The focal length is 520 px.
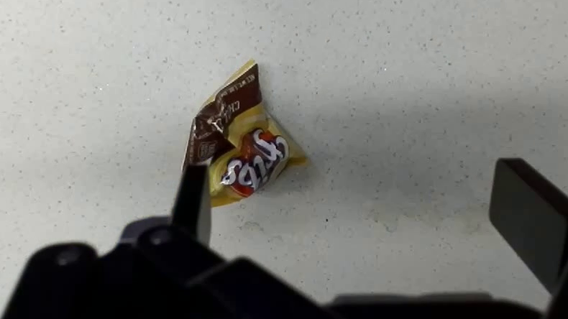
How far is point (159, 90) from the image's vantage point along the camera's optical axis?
0.505 m

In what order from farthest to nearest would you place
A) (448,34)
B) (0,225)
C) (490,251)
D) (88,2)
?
(490,251) → (0,225) → (448,34) → (88,2)

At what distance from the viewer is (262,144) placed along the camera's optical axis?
0.487 m

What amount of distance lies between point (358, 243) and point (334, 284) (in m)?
0.055

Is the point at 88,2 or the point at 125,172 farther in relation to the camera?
the point at 125,172

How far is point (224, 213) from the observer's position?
0.555 m

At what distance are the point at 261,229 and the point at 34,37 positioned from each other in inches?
11.73

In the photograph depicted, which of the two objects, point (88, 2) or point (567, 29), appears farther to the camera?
point (567, 29)

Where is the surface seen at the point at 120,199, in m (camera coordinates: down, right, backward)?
(0.041, -0.171, -0.542)

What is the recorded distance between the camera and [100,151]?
522 mm

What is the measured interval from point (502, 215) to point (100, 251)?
48.5 cm

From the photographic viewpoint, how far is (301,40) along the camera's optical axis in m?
0.498

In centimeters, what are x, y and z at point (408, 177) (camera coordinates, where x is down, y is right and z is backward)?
(1.8, 12.8, -55.5)

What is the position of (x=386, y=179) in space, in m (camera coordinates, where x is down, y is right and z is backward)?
(0.021, 0.105, -0.554)

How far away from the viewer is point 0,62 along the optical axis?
1.586 feet

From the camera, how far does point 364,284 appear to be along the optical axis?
59.7cm

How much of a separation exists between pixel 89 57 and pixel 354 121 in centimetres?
26.7

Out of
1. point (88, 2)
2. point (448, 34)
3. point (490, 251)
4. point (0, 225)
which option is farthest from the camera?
point (490, 251)

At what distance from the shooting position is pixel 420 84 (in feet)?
1.710

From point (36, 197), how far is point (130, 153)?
112 mm

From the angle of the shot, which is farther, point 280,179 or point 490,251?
point 490,251

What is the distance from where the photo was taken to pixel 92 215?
1.791 feet

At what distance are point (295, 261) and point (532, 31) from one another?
13.07 inches
